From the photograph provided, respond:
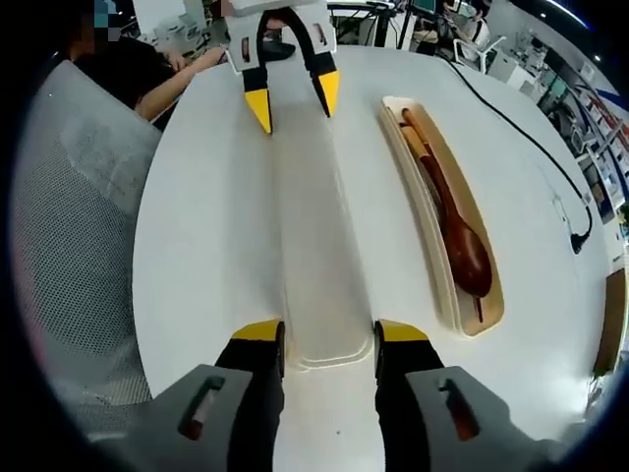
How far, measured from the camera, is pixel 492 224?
0.165 metres

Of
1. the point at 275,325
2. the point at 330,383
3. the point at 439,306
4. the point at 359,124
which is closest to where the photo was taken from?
the point at 275,325

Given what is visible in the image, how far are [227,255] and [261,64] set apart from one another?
0.554 feet

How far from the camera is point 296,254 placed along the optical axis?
0.143m

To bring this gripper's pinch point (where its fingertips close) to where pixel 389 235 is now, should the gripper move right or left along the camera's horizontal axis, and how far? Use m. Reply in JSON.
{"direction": "right", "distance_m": 0.039}

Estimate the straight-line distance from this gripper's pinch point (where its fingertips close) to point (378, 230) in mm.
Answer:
70

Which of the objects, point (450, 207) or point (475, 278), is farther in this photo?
point (450, 207)

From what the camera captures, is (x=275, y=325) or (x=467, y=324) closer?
(x=275, y=325)

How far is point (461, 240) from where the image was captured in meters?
0.134

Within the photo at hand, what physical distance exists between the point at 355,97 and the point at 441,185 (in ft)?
0.521

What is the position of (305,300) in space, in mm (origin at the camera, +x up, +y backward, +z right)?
(-45, -129, -13)

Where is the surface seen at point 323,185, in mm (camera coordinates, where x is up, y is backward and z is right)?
(38, -168, -1)

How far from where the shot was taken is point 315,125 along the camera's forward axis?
19.7 cm

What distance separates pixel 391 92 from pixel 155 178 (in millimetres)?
327

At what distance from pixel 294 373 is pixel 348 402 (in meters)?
0.046

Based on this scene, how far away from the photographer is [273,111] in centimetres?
20.8

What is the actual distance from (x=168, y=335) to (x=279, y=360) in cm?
12.2

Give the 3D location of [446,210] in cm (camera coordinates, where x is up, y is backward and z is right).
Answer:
(1.7, -15.2, 10.2)

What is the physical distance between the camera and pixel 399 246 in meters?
0.153

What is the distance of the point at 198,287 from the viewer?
0.136 meters

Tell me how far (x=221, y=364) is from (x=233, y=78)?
15.12 inches

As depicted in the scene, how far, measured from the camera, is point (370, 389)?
11.3cm

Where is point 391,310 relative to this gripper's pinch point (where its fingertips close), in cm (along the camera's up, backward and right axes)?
(-0.1, -0.7, 3.6)

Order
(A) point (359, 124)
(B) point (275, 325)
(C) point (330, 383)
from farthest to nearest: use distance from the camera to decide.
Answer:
(A) point (359, 124)
(C) point (330, 383)
(B) point (275, 325)

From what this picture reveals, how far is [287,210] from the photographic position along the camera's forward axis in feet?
0.519

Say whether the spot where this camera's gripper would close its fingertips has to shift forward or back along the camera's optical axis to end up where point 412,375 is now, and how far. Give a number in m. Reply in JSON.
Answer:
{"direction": "back", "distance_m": 0.072}

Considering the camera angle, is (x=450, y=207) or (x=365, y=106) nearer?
(x=450, y=207)
